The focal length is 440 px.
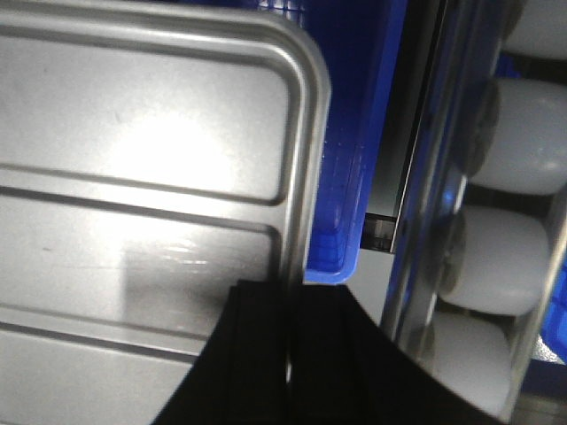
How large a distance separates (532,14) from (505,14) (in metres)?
0.01

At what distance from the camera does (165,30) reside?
4.02 inches

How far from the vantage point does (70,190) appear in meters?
0.12

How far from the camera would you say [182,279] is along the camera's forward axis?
12.5 centimetres

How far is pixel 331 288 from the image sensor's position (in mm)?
109

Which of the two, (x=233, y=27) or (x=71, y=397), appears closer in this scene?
(x=233, y=27)

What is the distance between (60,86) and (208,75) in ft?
0.13

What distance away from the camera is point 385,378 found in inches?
2.87

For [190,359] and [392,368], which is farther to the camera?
[190,359]

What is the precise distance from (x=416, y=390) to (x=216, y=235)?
6.6cm

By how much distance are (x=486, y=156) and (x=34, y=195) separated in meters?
0.13

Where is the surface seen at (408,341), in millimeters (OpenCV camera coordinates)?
(46, 52, 161)

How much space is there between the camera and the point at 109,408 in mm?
137

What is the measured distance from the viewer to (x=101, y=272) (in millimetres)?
127

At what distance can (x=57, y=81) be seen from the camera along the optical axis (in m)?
0.11

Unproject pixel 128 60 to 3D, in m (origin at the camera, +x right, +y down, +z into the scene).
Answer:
(-0.038, -0.033, 0.108)

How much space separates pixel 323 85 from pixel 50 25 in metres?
0.07

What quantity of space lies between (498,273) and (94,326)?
12.4cm

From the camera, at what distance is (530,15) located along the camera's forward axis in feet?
0.47

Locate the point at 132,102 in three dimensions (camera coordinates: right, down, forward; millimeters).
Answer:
(-38, -24, 111)

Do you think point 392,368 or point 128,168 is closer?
point 392,368
